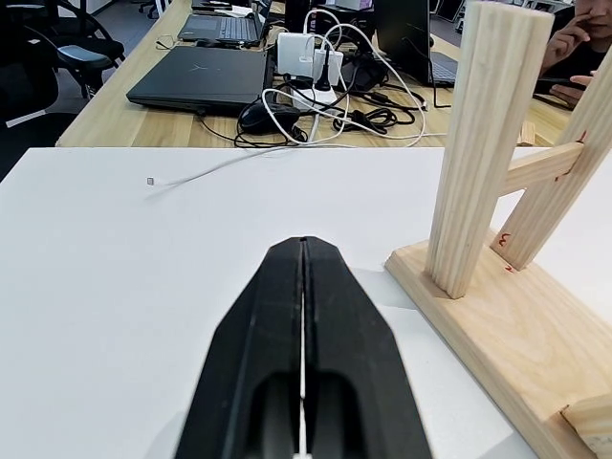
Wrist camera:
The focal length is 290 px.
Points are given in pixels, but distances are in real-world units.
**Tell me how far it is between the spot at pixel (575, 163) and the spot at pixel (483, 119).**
Approximately 122 millimetres.

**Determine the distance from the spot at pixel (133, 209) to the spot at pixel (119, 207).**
Around 17 millimetres.

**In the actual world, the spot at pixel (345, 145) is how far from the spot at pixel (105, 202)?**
~361 millimetres

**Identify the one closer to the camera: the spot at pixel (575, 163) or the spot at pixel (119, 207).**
The spot at pixel (575, 163) is the nearer one.

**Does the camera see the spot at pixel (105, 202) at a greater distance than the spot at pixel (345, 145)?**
no

